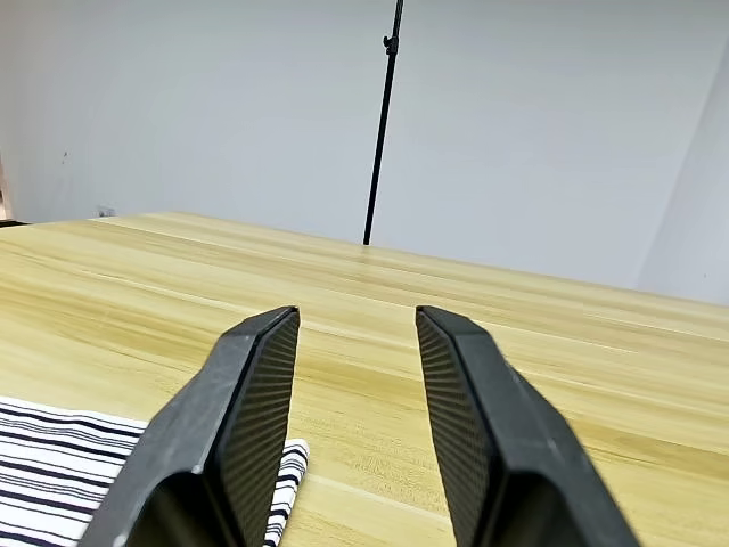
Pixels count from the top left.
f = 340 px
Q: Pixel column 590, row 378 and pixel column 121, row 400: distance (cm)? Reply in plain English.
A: It comes to 44.4 centimetres.
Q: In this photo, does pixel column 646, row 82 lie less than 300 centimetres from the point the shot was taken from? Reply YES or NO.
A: YES
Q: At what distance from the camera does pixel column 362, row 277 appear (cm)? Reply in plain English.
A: Looks like 64.2 centimetres.
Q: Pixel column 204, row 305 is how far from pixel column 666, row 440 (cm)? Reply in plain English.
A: I'd say 48.0 centimetres.
